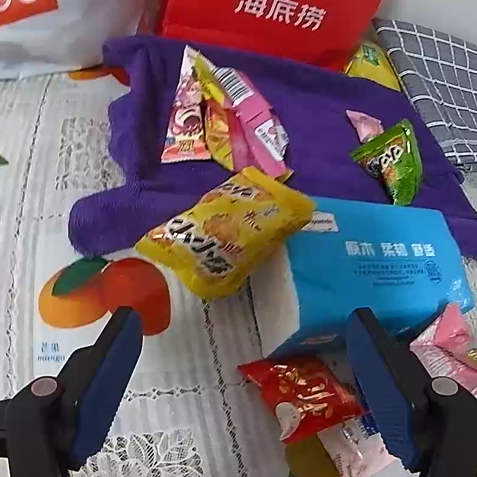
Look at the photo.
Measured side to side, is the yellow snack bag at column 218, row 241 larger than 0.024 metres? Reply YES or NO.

YES

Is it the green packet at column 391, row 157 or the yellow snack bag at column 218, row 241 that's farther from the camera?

green packet

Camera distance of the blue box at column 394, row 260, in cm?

21.6

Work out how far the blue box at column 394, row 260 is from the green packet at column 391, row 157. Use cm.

13.6

